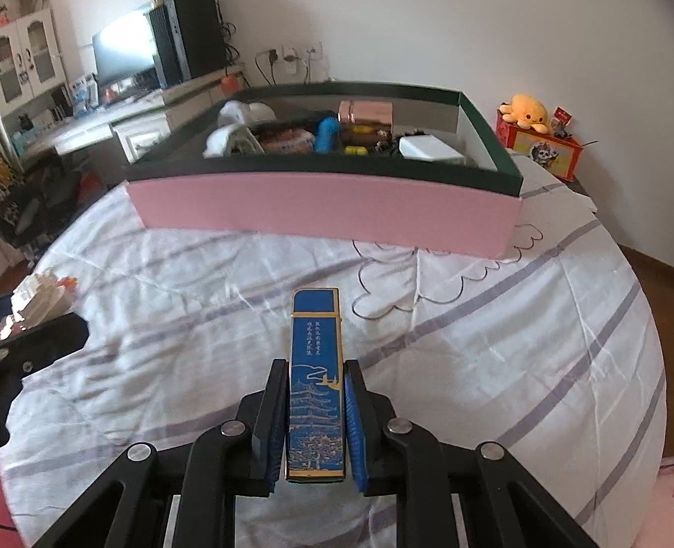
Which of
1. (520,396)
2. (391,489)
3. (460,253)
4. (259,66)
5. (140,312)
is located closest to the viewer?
(391,489)

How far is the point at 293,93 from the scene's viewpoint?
341 millimetres

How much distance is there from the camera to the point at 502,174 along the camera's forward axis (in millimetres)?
146

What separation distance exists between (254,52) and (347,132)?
1204 millimetres

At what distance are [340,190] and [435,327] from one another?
91 millimetres

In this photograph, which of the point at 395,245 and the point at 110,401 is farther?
the point at 395,245

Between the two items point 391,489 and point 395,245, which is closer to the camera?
point 391,489

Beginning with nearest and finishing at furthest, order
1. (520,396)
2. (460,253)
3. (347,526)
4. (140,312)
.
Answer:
(347,526) < (520,396) < (140,312) < (460,253)

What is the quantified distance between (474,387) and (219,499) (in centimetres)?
11.3

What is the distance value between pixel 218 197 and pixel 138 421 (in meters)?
0.146

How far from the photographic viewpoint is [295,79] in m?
1.127

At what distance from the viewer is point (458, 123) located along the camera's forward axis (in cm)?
31.6

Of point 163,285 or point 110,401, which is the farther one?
point 163,285

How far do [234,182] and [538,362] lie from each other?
202mm

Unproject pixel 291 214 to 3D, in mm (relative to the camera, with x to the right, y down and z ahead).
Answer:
(-29, -38, 193)

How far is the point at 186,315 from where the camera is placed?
0.159 m

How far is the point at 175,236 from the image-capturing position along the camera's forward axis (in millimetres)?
213

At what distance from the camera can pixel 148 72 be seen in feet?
3.502

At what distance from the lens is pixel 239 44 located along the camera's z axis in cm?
104.6

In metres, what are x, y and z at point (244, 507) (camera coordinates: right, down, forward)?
(-0.034, 0.089, 0.090)

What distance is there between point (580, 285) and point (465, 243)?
0.089 meters

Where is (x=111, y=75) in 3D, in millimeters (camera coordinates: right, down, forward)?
(-1119, -1061, 1029)

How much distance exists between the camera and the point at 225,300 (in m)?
0.166
